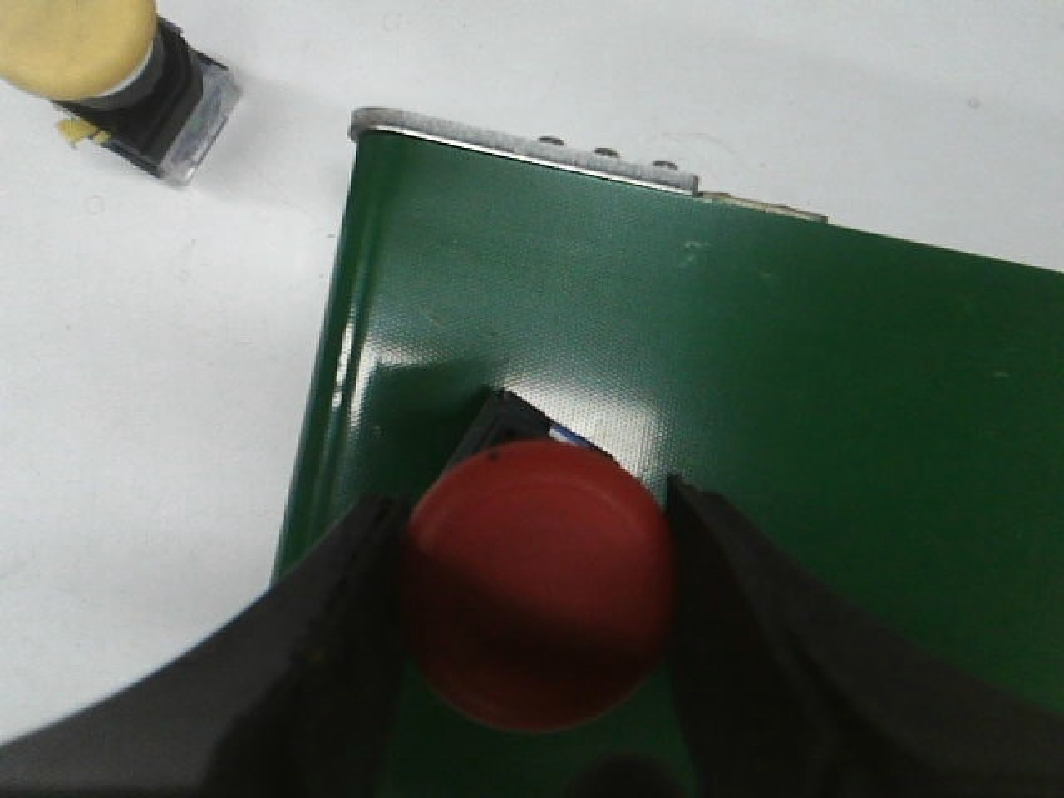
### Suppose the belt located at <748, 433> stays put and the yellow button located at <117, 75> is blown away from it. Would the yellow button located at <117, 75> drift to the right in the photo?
no

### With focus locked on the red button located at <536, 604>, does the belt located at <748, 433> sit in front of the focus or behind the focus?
behind the focus

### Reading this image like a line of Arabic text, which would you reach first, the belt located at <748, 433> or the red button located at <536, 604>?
the belt

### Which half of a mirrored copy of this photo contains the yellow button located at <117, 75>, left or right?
right

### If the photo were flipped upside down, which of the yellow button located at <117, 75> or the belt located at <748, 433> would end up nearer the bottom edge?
the yellow button

